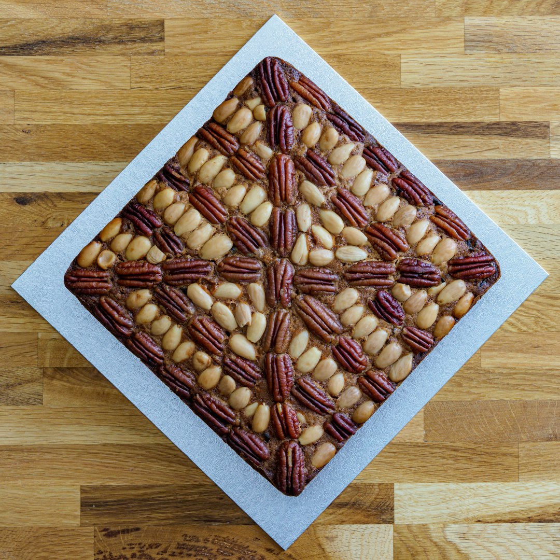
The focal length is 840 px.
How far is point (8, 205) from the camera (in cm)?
59.9
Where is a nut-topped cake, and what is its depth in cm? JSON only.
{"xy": [282, 272], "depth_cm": 54.1}
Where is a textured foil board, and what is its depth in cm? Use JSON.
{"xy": [169, 407], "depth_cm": 58.8}
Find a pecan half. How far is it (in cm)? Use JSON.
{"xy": [291, 469], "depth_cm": 54.3}
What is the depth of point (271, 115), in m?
0.542
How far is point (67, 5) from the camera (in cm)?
59.8
